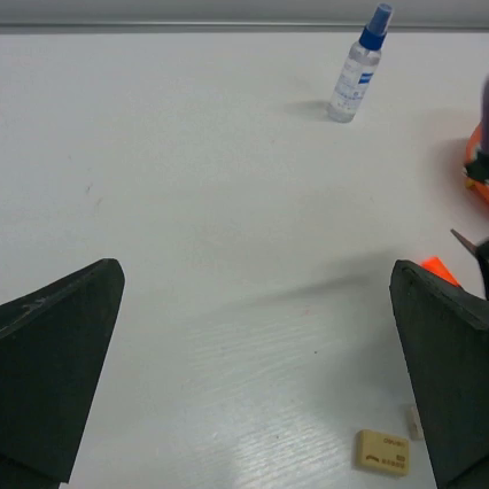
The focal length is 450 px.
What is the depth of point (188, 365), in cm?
30.8
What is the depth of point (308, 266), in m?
0.376
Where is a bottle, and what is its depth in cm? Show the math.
Position in the image: (364, 57)
Edge pixels: (335, 120), (387, 5)
Size in pixels = sqrt((387 - 335)^2 + (120 - 5)^2) = 126 px
True size: about 12.6 cm
Distance from the camera = focal length * true size / size in pixels = 450 * 12.6 / 126 = 45.0 cm
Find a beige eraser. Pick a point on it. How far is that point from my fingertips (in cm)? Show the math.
Where the fingertips would meet: at (254, 268), depth: about 14.9 cm
Beige eraser: at (381, 451), depth: about 29.1 cm
Forward = object depth - fingertip depth = 29.1 - 14.9 = 14.2 cm
Right of the fingertips: about 7.8 cm
Down from the fingertips: about 13.6 cm
Straight-line distance = sqrt(forward^2 + right^2 + down^2) = sqrt(14.2^2 + 7.8^2 + 13.6^2) = 21.2 cm
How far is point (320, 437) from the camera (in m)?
0.299
